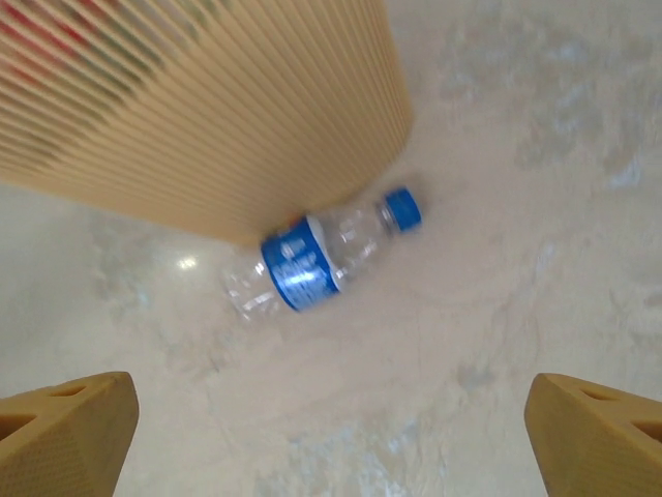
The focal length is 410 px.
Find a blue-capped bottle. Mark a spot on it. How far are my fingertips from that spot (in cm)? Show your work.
Where the fingertips would meet: pixel (331, 393), depth ~ 9.4 cm
Blue-capped bottle: pixel (304, 264), depth ~ 28.6 cm
Ahead = object depth - fingertip depth = 28.6 - 9.4 = 19.2 cm
Right of the fingertips ~ -1.7 cm
Down from the fingertips ~ -2.1 cm
Straight-line distance = sqrt(ahead**2 + right**2 + down**2) = sqrt(19.2**2 + (-1.7)**2 + (-2.1)**2) = 19.4 cm
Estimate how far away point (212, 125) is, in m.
0.193
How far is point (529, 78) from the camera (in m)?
0.298
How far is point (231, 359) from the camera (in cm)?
34.1
